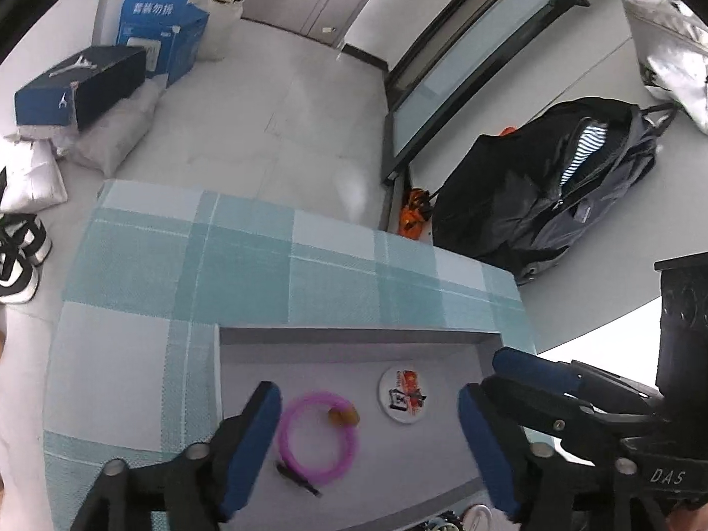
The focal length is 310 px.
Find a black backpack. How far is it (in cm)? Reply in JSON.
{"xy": [504, 210], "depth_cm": 43.6}
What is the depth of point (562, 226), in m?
0.407
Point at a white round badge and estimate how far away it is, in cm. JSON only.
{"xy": [403, 392], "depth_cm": 20.9}
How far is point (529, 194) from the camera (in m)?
0.399
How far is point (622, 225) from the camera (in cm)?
36.9
